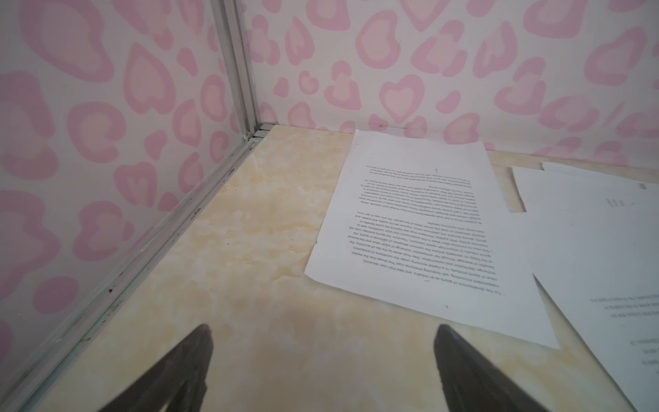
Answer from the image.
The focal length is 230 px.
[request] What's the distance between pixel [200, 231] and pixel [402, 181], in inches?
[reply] 10.5 in
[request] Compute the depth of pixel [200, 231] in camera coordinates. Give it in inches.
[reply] 10.4 in
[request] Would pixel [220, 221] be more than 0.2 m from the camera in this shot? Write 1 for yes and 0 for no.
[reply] 1
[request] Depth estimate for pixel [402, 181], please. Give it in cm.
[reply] 32.7 cm
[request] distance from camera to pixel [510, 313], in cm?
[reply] 19.7 cm
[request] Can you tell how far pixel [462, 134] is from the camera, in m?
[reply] 0.411 m
